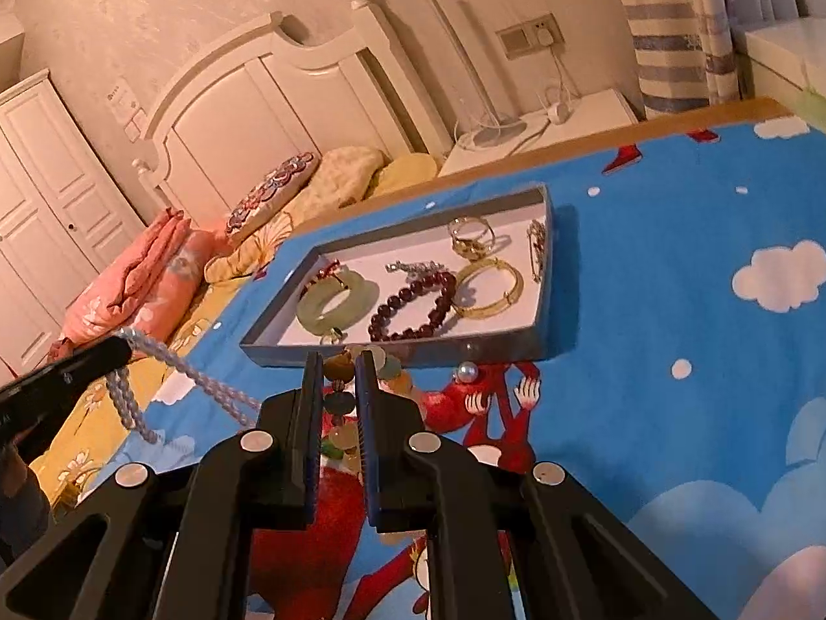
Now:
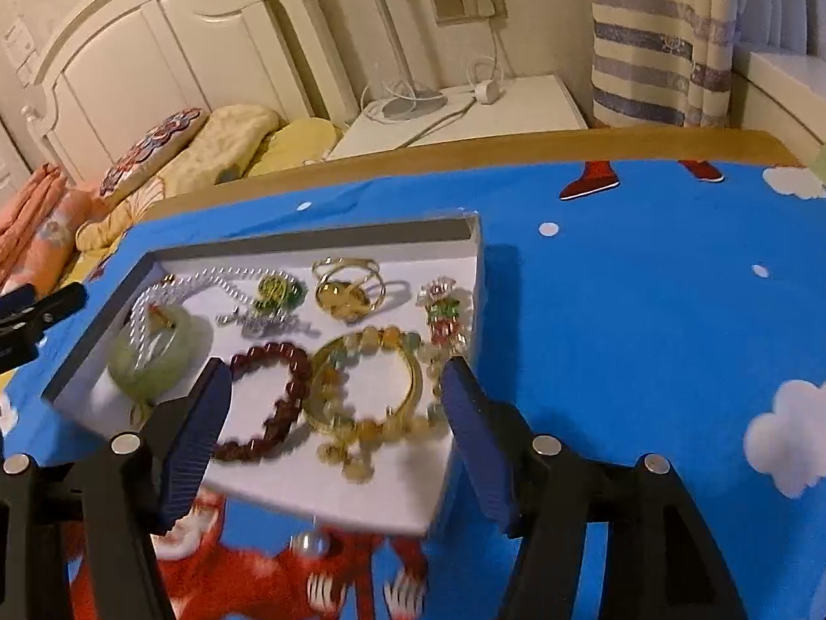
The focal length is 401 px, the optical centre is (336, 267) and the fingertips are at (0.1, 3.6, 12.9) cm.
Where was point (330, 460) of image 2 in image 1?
[473, 320]
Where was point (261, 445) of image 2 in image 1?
[428, 328]
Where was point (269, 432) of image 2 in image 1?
[433, 318]
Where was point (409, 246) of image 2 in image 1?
[507, 212]
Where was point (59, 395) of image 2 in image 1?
[256, 341]
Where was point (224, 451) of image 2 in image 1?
[404, 335]
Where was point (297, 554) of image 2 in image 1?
[457, 383]
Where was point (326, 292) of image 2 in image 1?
[458, 245]
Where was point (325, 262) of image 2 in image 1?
[455, 222]
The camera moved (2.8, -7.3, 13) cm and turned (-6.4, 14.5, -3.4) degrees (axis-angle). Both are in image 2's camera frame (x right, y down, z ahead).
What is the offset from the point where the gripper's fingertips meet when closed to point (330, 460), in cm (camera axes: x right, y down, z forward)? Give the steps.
Match in image 1: (473, 320)
Lens distortion: small
Without the rotation = (473, 320) rotated by (6.4, -14.5, 3.4) degrees = (364, 278)
Disparity in y = 278 − 460 = -182 px
Pixels from centre = 278 − 267 = 11 px
Depth = (focal length × move down − pixels from centre × move ahead) ÷ disparity = (401 × (-7.3) − 11 × 13) ÷ (-182) = (-2927.3 − 143) ÷ (-182) = -3070.3 ÷ (-182) = 16.9 cm
Right of the camera ≈ -0.3 cm
Down from the camera ≈ 8.8 cm
Offset = (right, down, depth) − fingertips = (-0.3, 8.8, 16.9) − (0.1, 3.6, 12.9) = (-0.4, 5.2, 4.0) cm
Between the fingers? no
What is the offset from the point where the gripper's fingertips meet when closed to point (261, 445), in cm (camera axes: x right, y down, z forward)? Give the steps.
Match in image 1: (428, 328)
Lens distortion: too large to triangulate
Estimated depth ≈ 17.8 cm
Right of the camera ≈ -3.6 cm
Down from the camera ≈ 8.6 cm
Offset = (right, down, depth) − fingertips = (-3.6, 8.6, 17.8) − (0.1, 3.6, 12.9) = (-3.7, 5.0, 4.9) cm
Between the fingers? no
